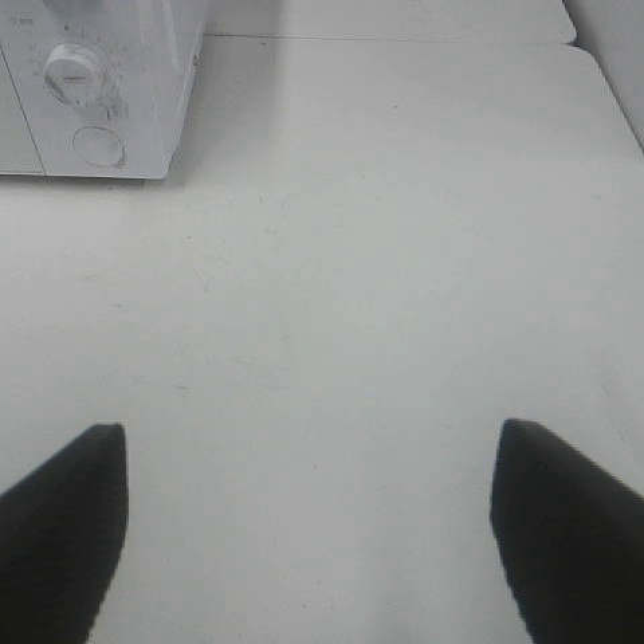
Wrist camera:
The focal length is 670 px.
> Should the end effector go left or right so it's aligned with the round white dial?
left
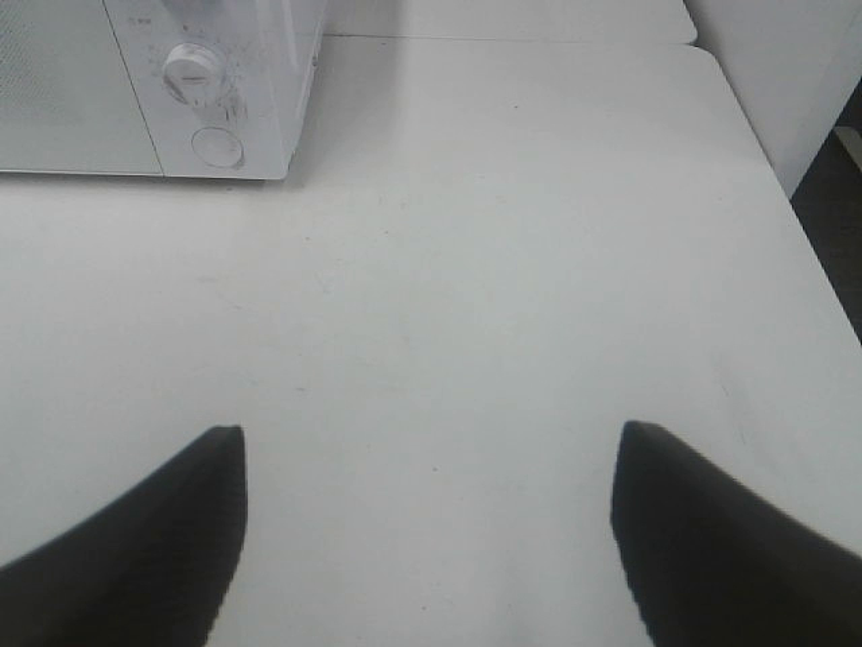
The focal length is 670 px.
> Should the end effector go left or right so it's aligned with the button near (217, 147)?
left
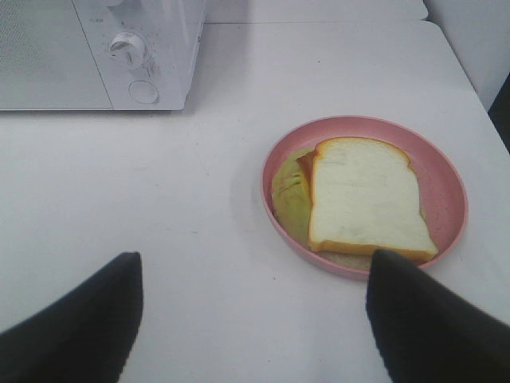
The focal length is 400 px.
> Should the end effector go left or right so it's aligned with the round salmon-pink plate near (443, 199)?
right
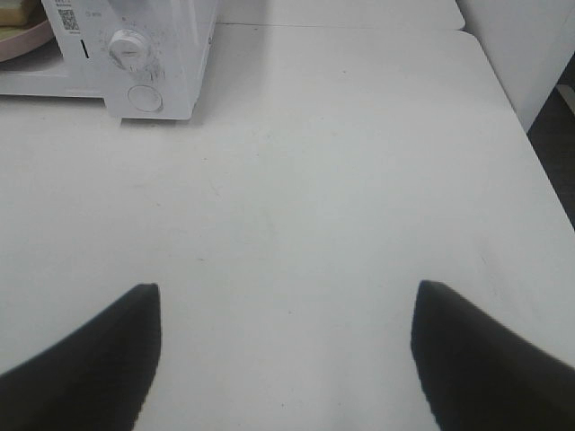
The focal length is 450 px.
> Should the end effector go left or right so it's aligned with the button near (145, 98)?
left
